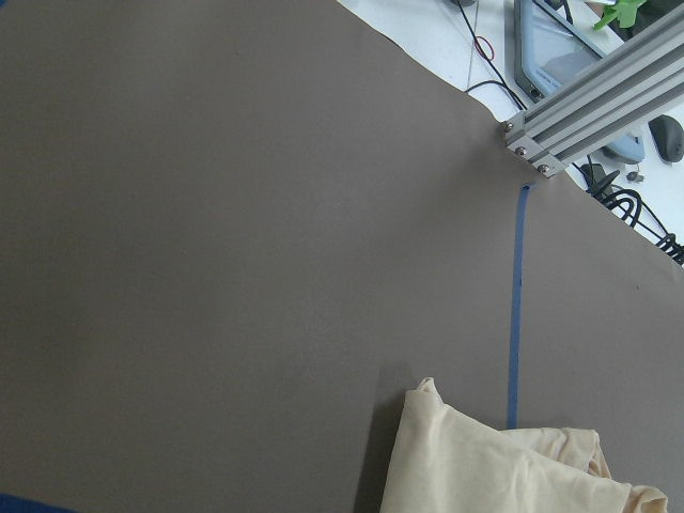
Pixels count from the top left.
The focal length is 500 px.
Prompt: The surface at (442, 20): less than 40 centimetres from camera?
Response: No

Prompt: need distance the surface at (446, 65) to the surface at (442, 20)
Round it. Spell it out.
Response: Eight centimetres

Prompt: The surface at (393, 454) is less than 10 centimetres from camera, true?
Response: No

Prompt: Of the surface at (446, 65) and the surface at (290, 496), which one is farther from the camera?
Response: The surface at (446, 65)

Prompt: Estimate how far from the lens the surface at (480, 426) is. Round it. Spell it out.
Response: Thirty-three centimetres

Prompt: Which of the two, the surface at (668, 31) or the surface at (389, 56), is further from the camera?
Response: The surface at (389, 56)

